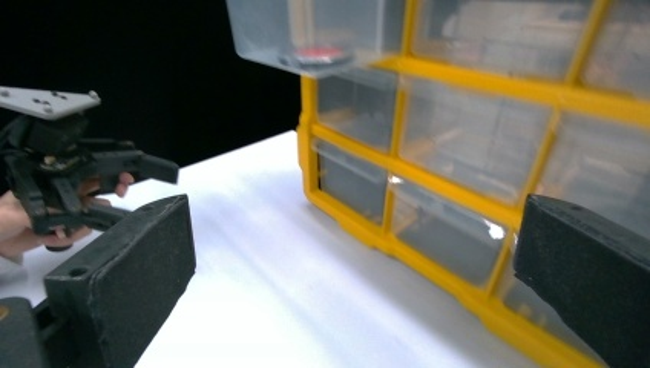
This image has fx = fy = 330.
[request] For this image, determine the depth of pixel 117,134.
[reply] 122.6 centimetres.
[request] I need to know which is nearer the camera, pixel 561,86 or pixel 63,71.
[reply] Pixel 561,86.
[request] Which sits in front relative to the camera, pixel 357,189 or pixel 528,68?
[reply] Pixel 528,68.
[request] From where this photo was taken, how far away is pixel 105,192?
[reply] 35.5 centimetres.
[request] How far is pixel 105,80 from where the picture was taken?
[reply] 112.0 centimetres.
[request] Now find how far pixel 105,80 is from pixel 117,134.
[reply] 19.8 centimetres.
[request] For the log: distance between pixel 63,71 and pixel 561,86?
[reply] 130.5 centimetres.
